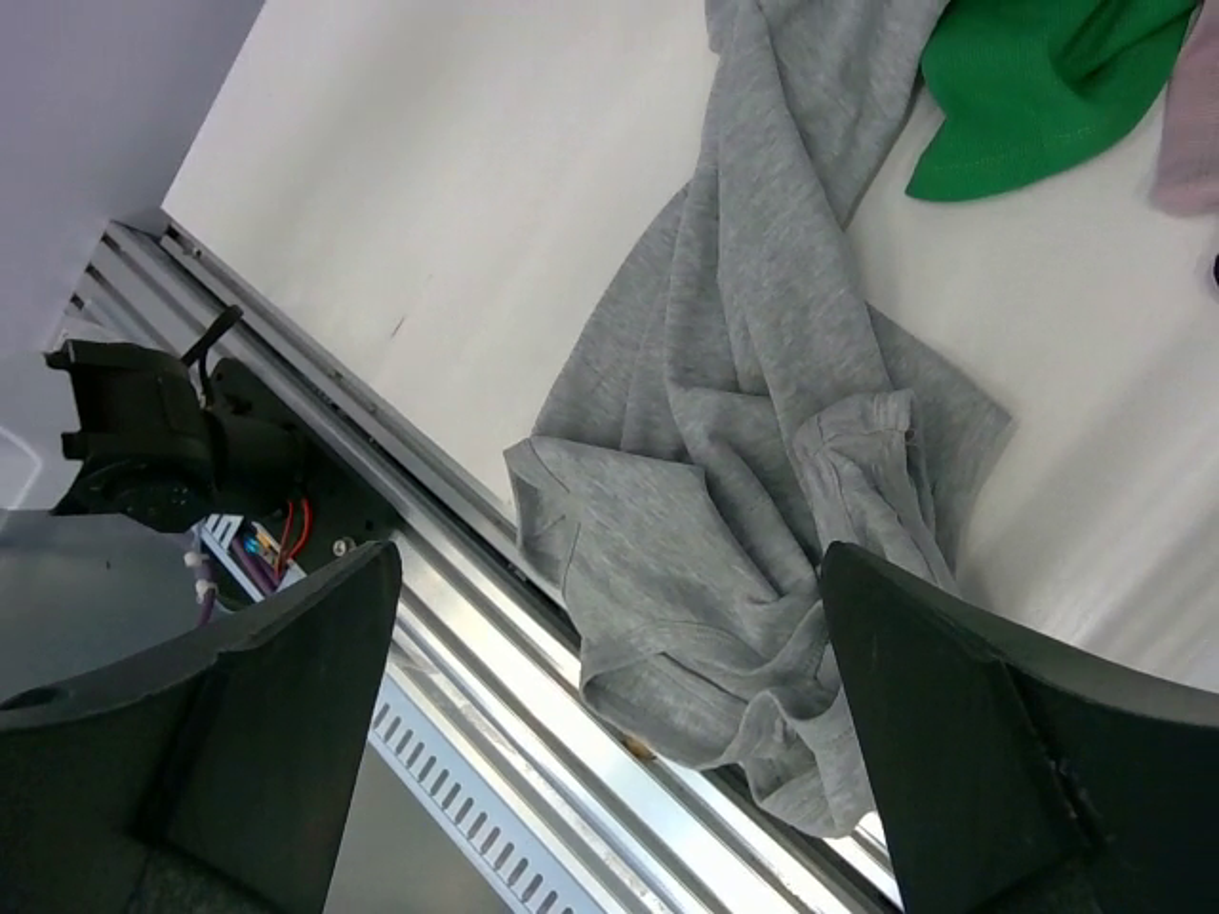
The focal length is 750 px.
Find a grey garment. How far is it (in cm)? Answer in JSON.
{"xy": [738, 419], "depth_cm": 34.4}
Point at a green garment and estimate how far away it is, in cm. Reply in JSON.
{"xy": [1039, 84], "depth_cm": 29.4}
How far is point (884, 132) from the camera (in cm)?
34.9
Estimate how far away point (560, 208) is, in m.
0.429
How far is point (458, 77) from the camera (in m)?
0.474
